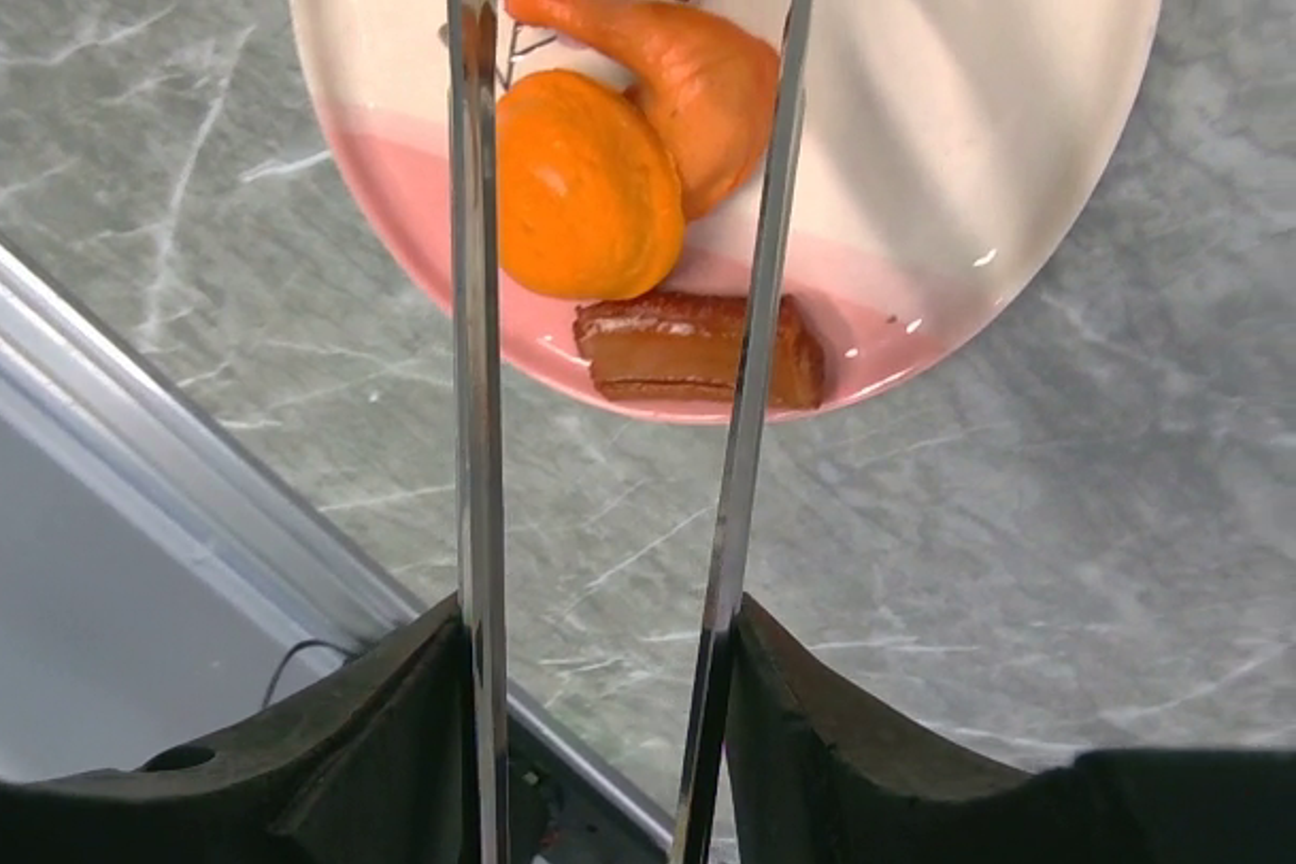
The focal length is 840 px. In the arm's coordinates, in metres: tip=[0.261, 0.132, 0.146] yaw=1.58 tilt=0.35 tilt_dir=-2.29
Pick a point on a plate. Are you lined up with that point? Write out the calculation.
Plate: pixel (967, 113)
Going straight down, the gripper lands at: (720, 333)
Offset right in the picture: about 0.055 m
Offset up in the picture: about 0.059 m
Picture right, in the arm's axes = (cos(yaw), sin(yaw)) = (cos(1.58), sin(1.58)) = (-0.009, 1.000)
Picture up, in the arm's axes = (-sin(yaw), cos(yaw)) = (-1.000, -0.009)
Move = offset right * picture right + offset up * picture up = 0.055 * (-0.009, 1.000) + 0.059 * (-1.000, -0.009) = (-0.059, 0.054) m
Target = tip + move = (0.261, 0.132) + (-0.059, 0.054) = (0.202, 0.186) m
Distance to move = sqrt((-0.059)^2 + 0.054^2) = 0.080 m
Lined up (within 0.02 m)? 0.080 >= 0.02, so no
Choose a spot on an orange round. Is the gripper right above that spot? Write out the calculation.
Orange round: pixel (588, 188)
Going straight down, the gripper lands at: (720, 333)
Offset right in the picture: about -0.031 m
Offset up in the picture: about 0.043 m
Picture right, in the arm's axes = (cos(yaw), sin(yaw)) = (cos(1.58), sin(1.58)) = (-0.009, 1.000)
Picture up, in the arm's axes = (-sin(yaw), cos(yaw)) = (-1.000, -0.009)
Move = offset right * picture right + offset up * picture up = -0.031 * (-0.009, 1.000) + 0.043 * (-1.000, -0.009) = (-0.043, -0.031) m
Target = tip + move = (0.261, 0.132) + (-0.043, -0.031) = (0.218, 0.101) m
Distance to move = sqrt((-0.043)^2 + (-0.031)^2) = 0.053 m
Lined up (within 0.02 m)? 0.053 >= 0.02, so no
